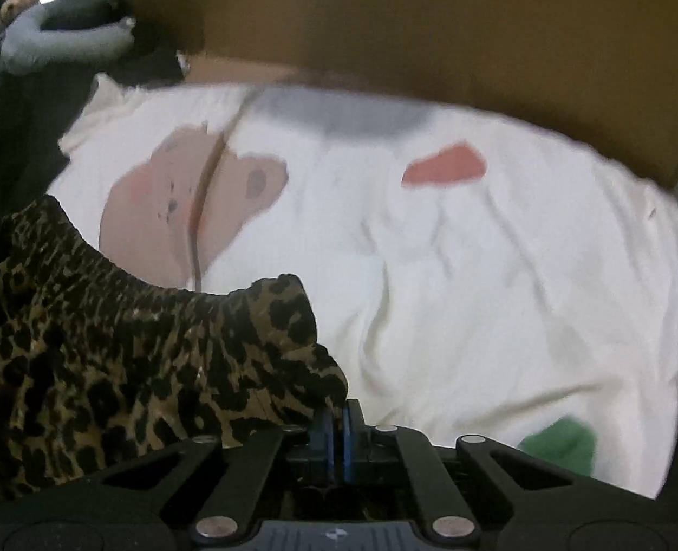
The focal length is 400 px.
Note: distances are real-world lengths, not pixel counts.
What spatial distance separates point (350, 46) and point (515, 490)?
51.0 cm

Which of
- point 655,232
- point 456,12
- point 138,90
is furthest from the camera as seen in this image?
point 138,90

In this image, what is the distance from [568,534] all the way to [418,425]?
15.8 cm

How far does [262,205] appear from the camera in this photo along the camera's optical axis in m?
0.318

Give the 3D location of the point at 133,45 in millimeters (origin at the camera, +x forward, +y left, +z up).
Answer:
(546, 346, 400)

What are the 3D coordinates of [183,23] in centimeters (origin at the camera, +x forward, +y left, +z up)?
(58.6, 27.5, 45.8)

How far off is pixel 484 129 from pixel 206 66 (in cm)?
48.4

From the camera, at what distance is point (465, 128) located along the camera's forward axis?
13.84 inches

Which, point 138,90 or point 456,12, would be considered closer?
point 456,12

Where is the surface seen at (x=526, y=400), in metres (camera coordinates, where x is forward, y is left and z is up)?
(0.196, -0.102, -0.066)

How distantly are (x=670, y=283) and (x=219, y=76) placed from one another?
0.617 m

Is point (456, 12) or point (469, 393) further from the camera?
point (456, 12)

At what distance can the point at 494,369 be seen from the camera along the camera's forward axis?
0.211 m

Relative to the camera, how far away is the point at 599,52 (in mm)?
252

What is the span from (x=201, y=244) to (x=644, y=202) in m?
0.359

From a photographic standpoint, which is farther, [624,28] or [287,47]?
[287,47]

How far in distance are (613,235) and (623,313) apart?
0.221ft

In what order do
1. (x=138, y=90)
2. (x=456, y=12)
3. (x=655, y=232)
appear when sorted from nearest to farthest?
1. (x=655, y=232)
2. (x=456, y=12)
3. (x=138, y=90)

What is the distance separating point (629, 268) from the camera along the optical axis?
0.232 m

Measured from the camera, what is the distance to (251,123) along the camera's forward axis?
15.78 inches

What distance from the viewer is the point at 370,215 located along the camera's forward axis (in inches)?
11.65

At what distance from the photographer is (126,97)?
1.616 feet

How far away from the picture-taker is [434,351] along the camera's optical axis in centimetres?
22.4
